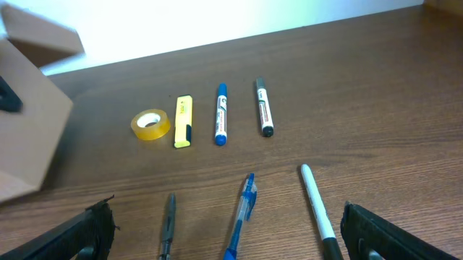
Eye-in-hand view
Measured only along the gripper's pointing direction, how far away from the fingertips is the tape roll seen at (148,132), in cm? 24.1
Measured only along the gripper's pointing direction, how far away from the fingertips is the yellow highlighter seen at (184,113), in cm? 27.3
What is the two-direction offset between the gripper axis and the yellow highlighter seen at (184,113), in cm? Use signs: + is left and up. +7.3, -5.9
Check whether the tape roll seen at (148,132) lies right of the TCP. No
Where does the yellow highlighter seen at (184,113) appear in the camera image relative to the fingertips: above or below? Above
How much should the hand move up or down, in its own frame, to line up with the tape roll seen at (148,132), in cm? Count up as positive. -7.7
